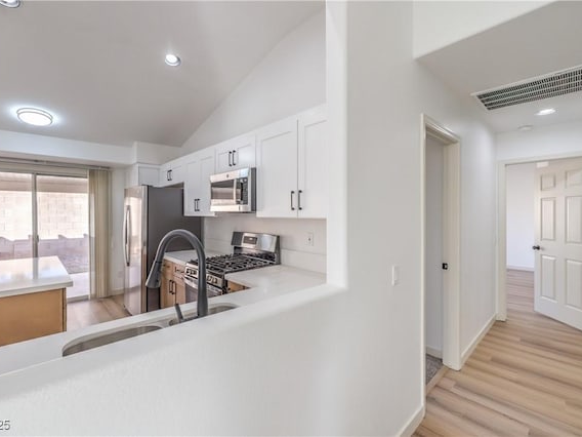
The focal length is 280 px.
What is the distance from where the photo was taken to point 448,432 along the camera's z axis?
1945 millimetres

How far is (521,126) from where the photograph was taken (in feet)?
11.7

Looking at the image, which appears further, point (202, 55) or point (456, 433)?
point (202, 55)

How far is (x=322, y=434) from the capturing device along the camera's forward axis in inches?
51.2

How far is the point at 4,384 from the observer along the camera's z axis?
602 mm

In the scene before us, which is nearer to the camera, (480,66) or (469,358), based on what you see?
(480,66)

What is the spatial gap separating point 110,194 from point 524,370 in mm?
5960

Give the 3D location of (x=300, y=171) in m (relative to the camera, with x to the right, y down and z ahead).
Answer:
(0.07, -0.36, 2.20)

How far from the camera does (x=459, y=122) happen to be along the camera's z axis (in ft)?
8.75

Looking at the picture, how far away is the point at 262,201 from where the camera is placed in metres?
2.57

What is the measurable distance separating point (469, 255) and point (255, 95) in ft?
9.33

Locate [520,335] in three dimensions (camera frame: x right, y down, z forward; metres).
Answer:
(2.62, 1.35, 3.38)

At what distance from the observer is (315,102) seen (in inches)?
105

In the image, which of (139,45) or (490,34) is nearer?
(490,34)

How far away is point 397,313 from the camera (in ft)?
5.90

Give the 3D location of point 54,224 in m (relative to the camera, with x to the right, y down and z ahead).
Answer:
(-3.83, 0.09, 4.44)

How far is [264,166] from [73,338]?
6.00ft

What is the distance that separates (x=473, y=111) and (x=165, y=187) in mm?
3939

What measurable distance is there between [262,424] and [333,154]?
1228mm

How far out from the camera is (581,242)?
3.47 metres

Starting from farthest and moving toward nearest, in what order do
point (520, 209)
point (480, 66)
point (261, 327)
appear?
point (520, 209), point (480, 66), point (261, 327)

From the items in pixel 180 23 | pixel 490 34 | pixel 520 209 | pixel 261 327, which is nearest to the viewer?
pixel 261 327

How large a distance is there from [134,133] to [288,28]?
8.80 ft
